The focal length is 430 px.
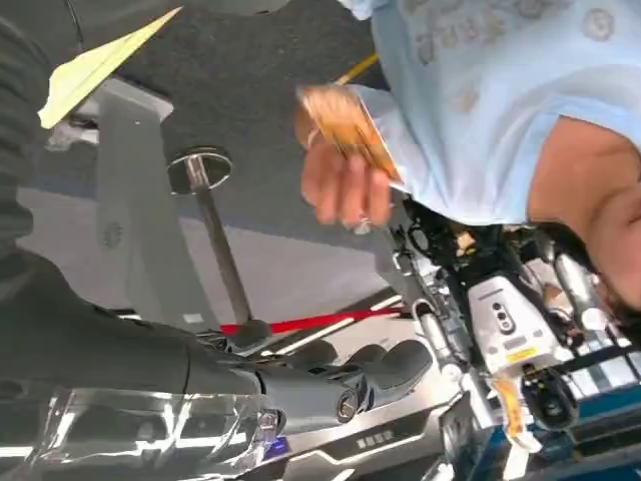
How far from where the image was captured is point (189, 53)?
5.040ft

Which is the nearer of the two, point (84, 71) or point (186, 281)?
point (84, 71)

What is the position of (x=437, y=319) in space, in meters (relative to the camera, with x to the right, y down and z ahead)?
(0.499, 0.336, 1.845)

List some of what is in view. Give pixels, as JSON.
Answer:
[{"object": "card", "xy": [346, 125]}]

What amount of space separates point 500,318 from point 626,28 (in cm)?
129.8

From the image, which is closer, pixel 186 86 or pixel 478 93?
pixel 478 93

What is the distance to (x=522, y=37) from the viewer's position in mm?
574

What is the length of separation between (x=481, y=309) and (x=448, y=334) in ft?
0.660

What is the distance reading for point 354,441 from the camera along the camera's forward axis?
769.5 centimetres

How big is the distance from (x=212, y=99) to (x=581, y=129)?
1511mm

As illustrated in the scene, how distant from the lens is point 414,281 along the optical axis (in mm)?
1934

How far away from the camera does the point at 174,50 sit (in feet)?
4.929

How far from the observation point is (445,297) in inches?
72.82

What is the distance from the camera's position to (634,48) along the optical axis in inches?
21.18

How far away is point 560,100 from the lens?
0.574 meters

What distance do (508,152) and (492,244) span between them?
1.285m

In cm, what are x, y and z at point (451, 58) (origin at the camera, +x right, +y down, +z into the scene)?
(19.1, -26.6, 63.1)

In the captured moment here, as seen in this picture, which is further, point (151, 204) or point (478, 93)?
point (151, 204)
